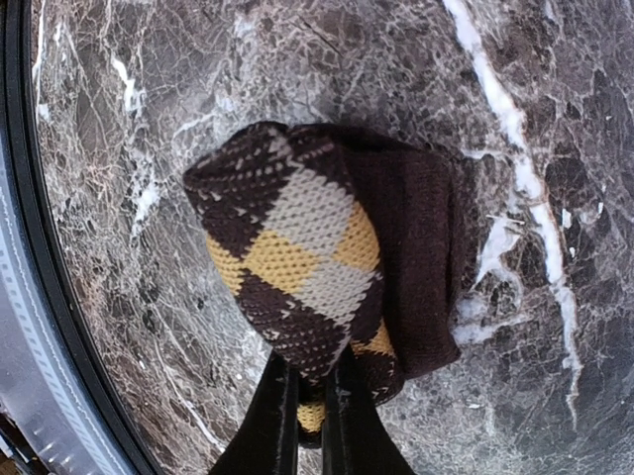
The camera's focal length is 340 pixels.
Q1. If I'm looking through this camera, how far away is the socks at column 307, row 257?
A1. about 2.5 in

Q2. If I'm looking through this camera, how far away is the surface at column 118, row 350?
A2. about 6.4 in

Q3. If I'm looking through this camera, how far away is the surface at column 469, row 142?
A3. about 3.1 in

